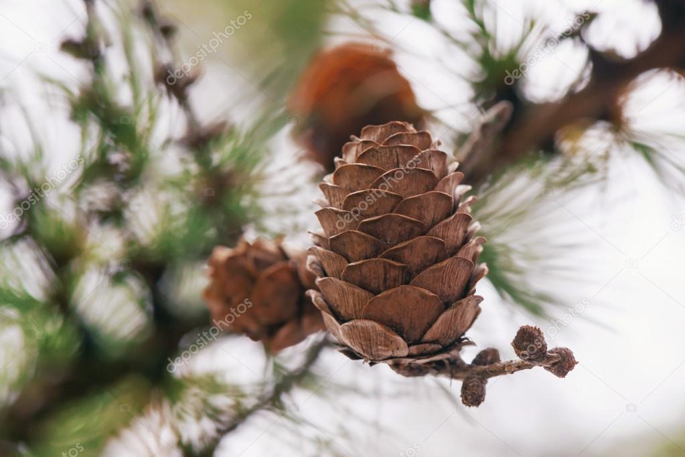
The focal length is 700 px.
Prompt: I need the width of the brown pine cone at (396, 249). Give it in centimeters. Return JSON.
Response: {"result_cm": 2.2}

